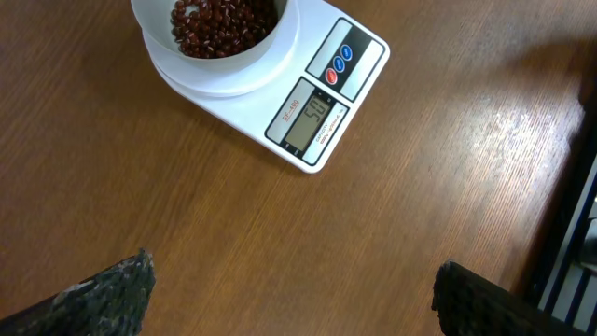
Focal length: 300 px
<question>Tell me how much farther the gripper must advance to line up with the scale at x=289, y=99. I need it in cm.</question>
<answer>21.2cm</answer>
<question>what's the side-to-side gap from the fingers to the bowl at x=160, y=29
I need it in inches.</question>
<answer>4.5in left</answer>
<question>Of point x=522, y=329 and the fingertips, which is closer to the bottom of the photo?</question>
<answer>point x=522, y=329</answer>
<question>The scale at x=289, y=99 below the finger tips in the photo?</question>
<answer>no</answer>
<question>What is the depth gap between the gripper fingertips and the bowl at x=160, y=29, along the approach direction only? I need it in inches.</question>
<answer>8.1in</answer>
